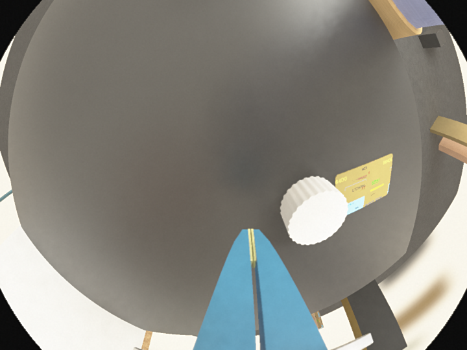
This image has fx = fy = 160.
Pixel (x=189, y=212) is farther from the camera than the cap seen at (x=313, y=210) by 3.1 centimeters.
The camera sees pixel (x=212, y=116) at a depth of 10.6 centimeters.
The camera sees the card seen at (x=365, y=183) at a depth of 12.6 centimeters.
